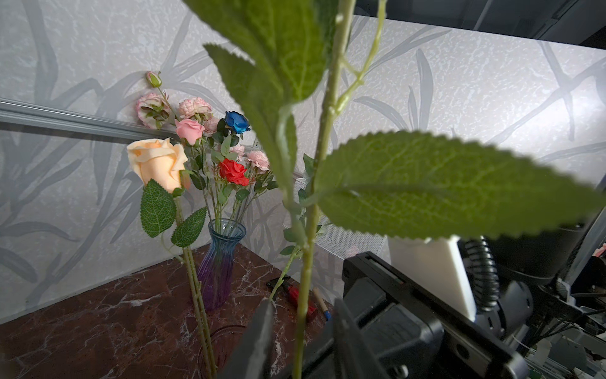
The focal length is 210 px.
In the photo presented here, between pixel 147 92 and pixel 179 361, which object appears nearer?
pixel 179 361

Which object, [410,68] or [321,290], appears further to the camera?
[321,290]

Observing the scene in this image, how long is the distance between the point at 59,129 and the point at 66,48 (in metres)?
0.14

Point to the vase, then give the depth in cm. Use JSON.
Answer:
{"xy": [221, 262], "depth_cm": 57.6}

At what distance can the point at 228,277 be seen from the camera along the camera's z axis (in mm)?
607

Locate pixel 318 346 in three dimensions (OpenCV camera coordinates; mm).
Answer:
(5, 46, 66)

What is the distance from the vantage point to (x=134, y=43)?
1.492 feet

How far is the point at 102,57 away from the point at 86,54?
2.3 centimetres

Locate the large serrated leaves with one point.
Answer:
(442,183)

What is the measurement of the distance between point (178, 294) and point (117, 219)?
247 millimetres

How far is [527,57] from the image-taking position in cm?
57.9

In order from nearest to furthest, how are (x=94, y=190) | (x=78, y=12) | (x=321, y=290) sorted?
1. (x=78, y=12)
2. (x=94, y=190)
3. (x=321, y=290)

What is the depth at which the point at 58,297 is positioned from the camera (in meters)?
0.49

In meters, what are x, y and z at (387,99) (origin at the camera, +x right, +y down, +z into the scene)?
(0.293, -0.288, 0.730)

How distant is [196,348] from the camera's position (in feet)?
1.60

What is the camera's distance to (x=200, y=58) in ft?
1.93

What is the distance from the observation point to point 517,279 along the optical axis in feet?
0.46

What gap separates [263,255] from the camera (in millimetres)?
968
